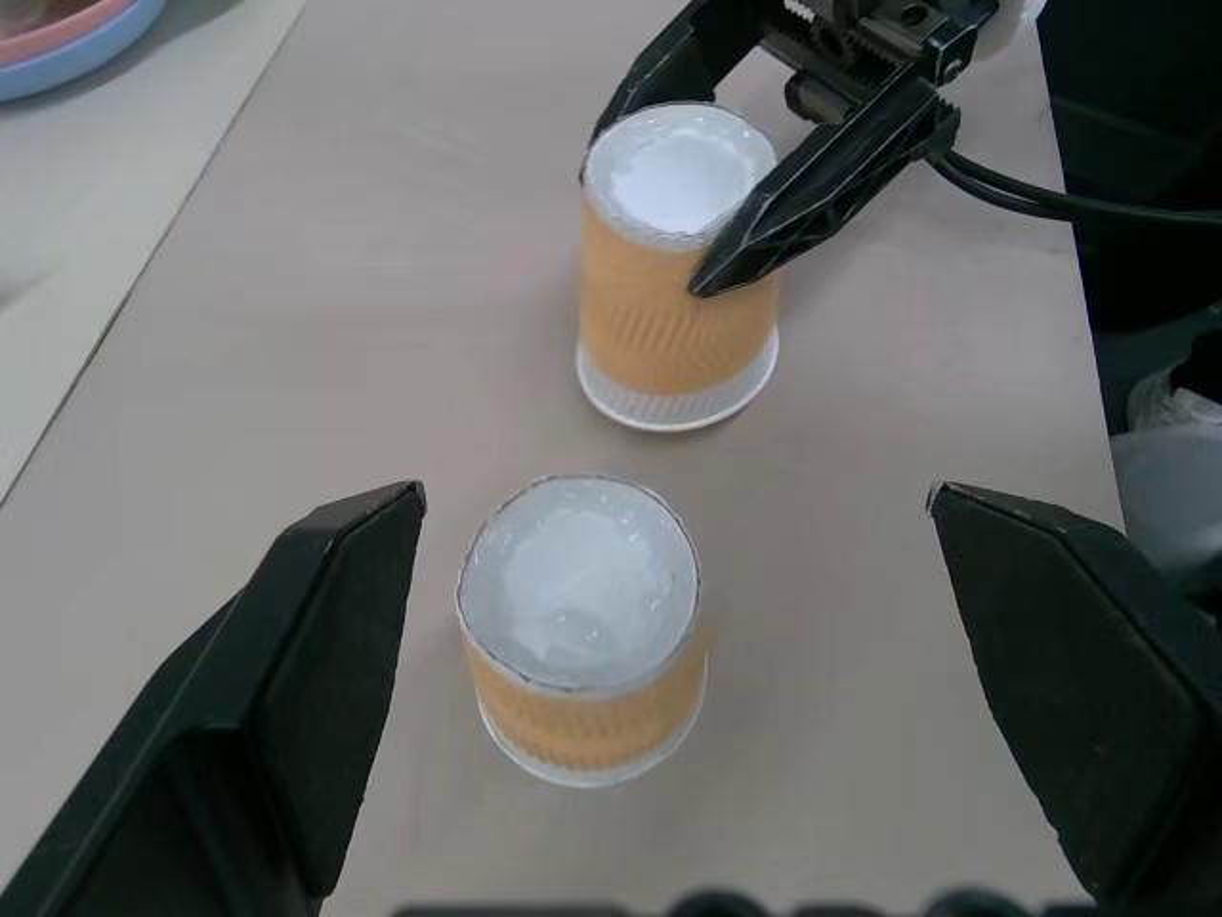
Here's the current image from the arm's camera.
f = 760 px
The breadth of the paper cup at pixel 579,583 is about 49 mm.
